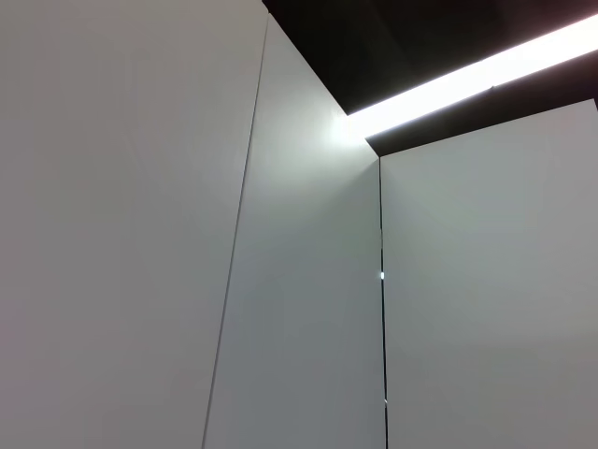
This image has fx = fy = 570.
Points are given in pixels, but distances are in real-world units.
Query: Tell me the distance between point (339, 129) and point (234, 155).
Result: 37.3 centimeters
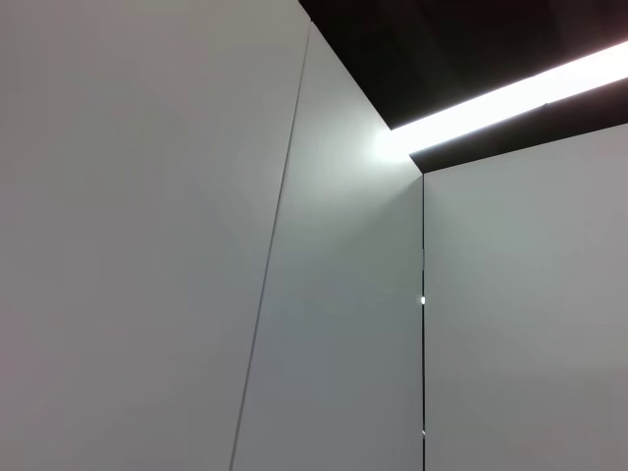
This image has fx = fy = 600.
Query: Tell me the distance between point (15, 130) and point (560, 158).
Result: 86.9 centimeters
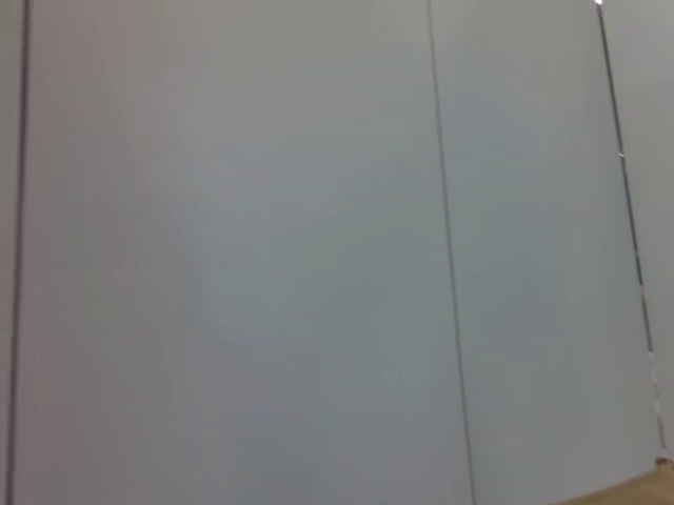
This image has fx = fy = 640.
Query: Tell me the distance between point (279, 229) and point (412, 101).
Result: 22.5 centimeters
